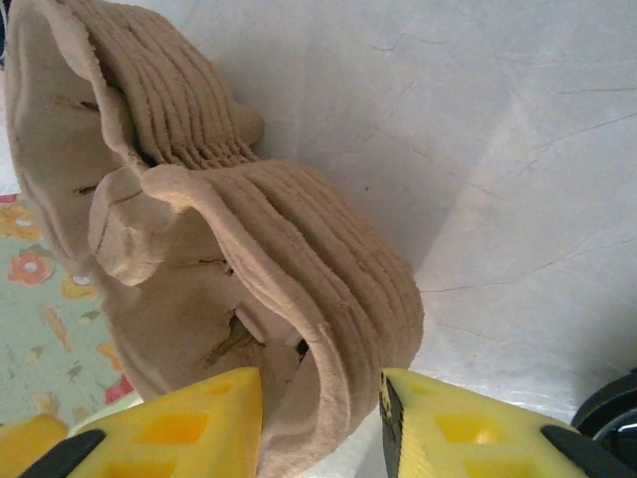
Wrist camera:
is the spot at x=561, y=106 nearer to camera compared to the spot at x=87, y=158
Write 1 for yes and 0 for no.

1

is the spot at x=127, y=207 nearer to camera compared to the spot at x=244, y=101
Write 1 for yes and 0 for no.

1

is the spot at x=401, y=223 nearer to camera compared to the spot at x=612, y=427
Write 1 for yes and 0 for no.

0

